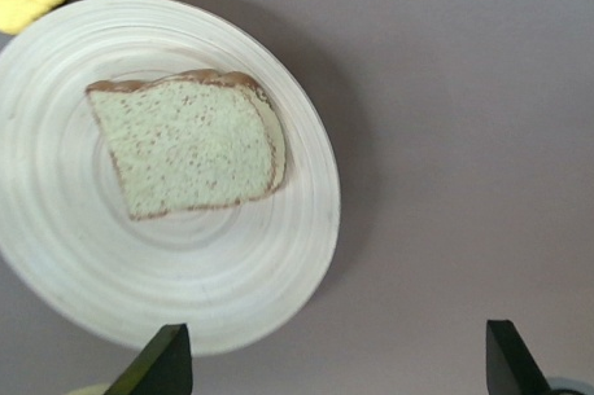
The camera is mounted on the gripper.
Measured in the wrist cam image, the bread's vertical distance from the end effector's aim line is 1.6 inches up.
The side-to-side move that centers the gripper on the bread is 4.9 inches left.
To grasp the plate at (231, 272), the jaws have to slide left.
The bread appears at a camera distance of 15.3 inches.
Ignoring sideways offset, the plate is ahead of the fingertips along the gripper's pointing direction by 10.6 inches.
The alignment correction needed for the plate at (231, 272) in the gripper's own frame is 4.3 inches left and 3.2 inches down.
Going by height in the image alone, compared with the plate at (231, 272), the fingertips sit lower.
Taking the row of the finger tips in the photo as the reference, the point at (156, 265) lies above it.
